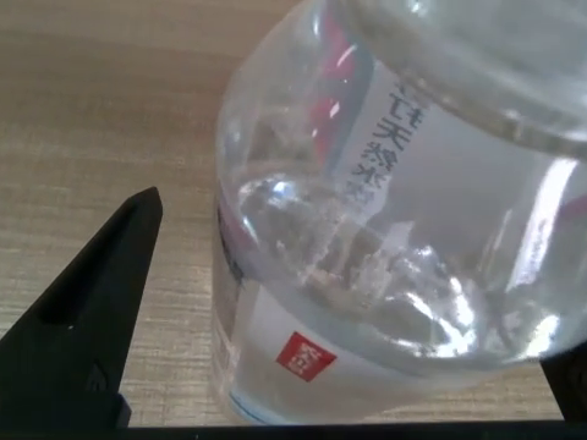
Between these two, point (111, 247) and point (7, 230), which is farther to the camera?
point (7, 230)

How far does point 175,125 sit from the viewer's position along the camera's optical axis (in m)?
0.26

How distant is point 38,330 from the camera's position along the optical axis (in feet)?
0.23

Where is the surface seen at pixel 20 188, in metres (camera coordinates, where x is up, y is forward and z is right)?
(0.017, 0.210, -0.146)

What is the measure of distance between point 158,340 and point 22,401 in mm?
129

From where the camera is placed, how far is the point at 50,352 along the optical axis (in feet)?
0.22

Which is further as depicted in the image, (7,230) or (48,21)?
(48,21)

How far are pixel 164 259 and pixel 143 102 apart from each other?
0.381 ft

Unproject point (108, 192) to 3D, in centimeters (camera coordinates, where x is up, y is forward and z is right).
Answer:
(1.5, 22.0, -10.3)

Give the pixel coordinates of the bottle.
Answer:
(409, 220)

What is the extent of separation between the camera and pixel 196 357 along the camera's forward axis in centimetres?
18.5

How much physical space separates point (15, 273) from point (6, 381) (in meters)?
0.15

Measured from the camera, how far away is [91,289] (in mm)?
82

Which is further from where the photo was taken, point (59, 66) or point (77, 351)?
point (59, 66)

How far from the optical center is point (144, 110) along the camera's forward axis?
0.26 m

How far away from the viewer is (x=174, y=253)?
20.9 cm

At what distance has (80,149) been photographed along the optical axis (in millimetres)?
231
